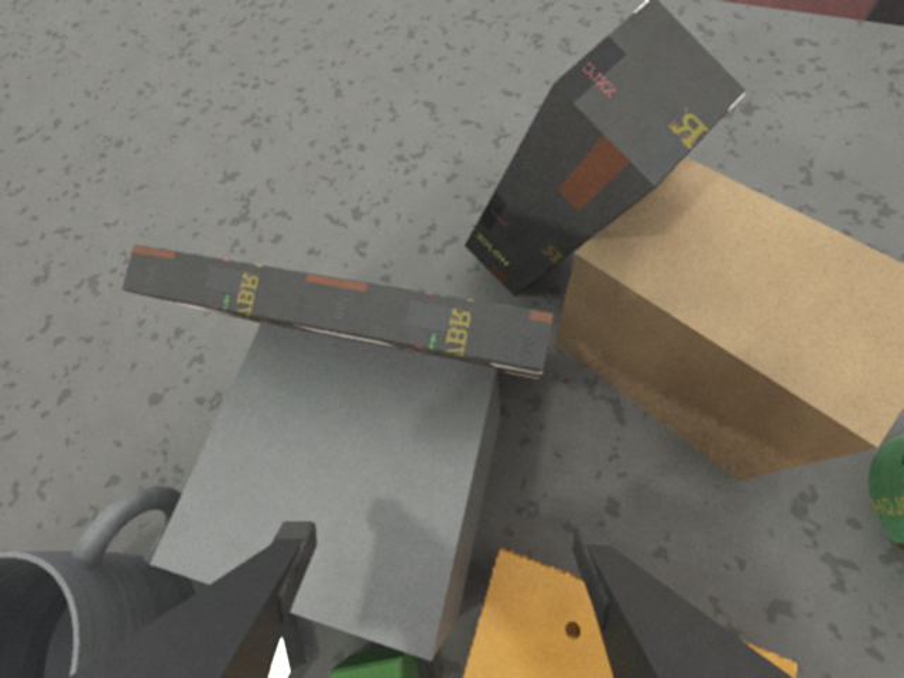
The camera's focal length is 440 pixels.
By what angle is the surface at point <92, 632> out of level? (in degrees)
90
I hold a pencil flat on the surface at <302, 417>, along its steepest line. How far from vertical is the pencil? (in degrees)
90
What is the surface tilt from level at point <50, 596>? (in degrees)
84
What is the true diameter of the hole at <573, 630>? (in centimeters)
0.6
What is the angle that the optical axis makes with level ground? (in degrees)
65
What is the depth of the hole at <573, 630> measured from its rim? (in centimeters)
0.7
